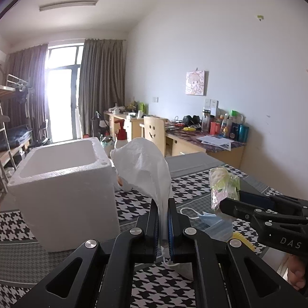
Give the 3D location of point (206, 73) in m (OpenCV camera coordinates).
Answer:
(0.557, -0.903, 1.366)

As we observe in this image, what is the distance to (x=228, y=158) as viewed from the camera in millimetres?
977

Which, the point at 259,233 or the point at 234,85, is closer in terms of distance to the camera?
the point at 259,233

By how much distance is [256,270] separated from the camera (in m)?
0.037

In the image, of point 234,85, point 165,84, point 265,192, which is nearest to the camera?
point 265,192

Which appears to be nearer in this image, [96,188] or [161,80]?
[96,188]

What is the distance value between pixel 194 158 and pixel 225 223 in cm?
46.7

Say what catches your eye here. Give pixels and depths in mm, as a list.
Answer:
- white tissue [142,168]: 119 mm
- white foam box [66,189]: 173 mm

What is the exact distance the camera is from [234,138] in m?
1.138

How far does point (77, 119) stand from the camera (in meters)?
3.348

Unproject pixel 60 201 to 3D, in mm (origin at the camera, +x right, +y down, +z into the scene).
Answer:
(-138, 66, 171)

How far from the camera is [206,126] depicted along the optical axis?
4.283ft

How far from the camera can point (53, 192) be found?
16.2cm

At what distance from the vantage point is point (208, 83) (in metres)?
1.379

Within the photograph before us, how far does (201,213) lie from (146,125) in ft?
3.852

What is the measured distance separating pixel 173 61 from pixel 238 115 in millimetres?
1275

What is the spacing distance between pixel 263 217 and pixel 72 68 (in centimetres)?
419.1

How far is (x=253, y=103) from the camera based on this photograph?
98.7 centimetres
